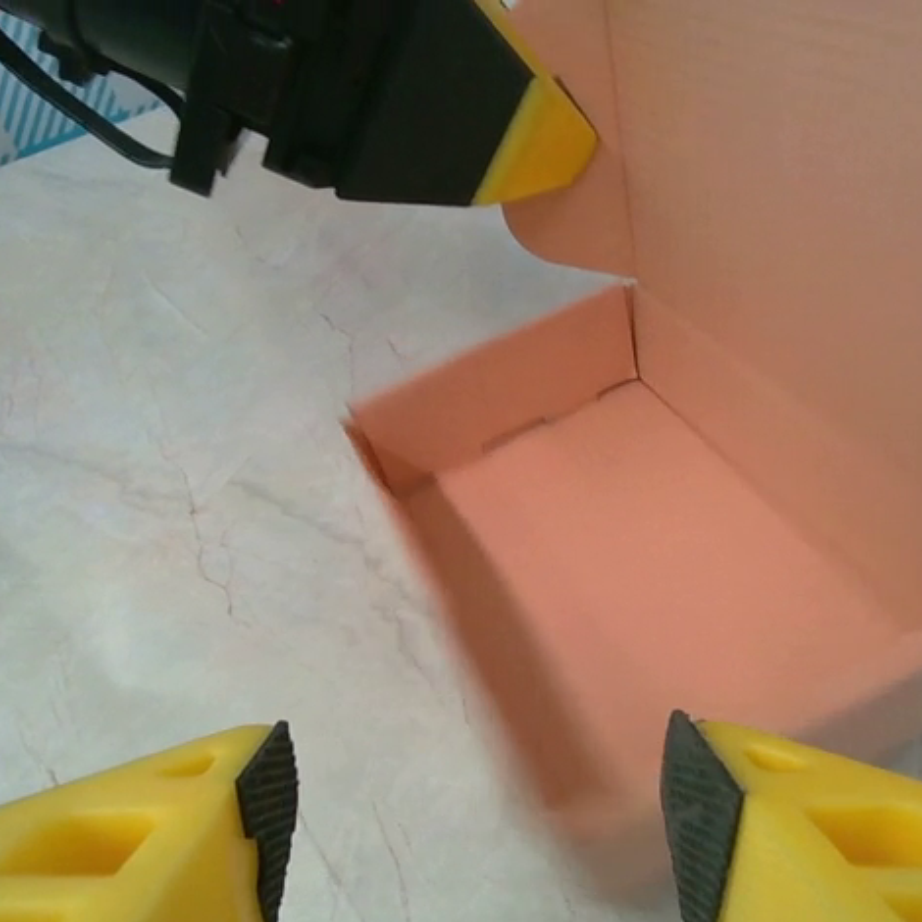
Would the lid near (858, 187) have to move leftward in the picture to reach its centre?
Yes
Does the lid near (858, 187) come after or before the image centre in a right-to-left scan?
Before
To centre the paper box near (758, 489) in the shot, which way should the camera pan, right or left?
Right
